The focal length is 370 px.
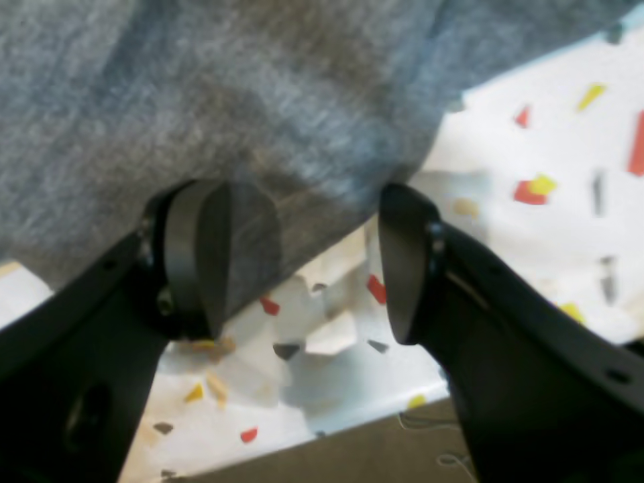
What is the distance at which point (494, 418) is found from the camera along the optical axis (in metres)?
0.073

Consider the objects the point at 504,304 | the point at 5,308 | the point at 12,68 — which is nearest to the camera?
the point at 504,304

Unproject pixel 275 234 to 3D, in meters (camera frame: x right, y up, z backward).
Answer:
(-0.016, 0.002, -0.127)

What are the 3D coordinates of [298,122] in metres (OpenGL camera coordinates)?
(-0.007, 0.037, -0.113)

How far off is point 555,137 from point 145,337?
13.1 cm

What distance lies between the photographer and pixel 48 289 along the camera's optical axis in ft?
0.439

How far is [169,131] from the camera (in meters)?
0.116

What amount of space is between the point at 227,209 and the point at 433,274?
6.5cm

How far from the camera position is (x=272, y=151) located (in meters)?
0.116

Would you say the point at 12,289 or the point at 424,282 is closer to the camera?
the point at 424,282

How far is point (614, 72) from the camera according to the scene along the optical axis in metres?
0.113

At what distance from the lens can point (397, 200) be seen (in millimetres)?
95

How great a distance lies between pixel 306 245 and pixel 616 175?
0.332ft

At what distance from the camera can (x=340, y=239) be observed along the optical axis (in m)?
0.128

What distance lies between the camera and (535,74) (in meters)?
0.114

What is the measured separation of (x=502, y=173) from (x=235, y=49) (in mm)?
92

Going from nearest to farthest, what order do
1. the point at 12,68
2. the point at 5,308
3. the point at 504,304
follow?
the point at 504,304, the point at 12,68, the point at 5,308

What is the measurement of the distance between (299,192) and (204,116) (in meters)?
0.039

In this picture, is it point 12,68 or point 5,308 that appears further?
point 5,308

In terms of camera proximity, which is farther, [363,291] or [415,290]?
[363,291]

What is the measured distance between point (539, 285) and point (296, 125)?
0.098 metres

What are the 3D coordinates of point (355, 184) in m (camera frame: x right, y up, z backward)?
(0.011, 0.019, -0.121)

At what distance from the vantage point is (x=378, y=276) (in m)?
0.132
